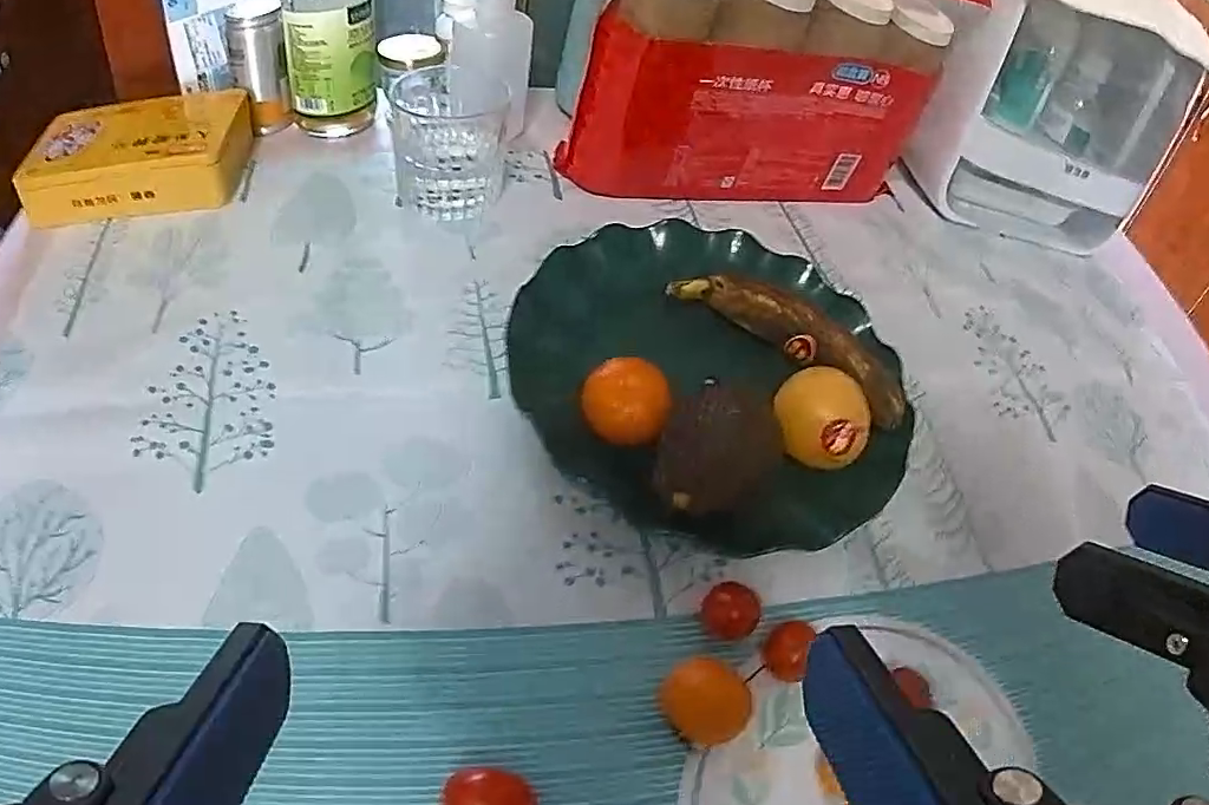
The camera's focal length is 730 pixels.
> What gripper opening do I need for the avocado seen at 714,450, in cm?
5.5
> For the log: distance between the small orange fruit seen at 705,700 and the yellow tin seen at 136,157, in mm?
506
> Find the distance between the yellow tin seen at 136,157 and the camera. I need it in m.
0.443
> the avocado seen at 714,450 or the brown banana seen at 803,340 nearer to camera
avocado
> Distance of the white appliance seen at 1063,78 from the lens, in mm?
448
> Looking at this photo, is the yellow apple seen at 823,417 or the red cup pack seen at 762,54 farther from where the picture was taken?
red cup pack
